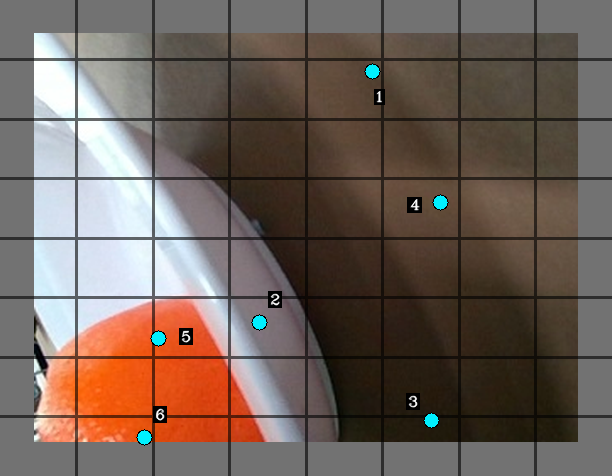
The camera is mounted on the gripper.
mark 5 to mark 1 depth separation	1.7 inches
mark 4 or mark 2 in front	mark 4
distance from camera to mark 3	5.2 inches
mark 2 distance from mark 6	1.4 inches
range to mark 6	5.4 inches
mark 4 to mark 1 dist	1.0 inches
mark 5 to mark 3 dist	2.6 inches
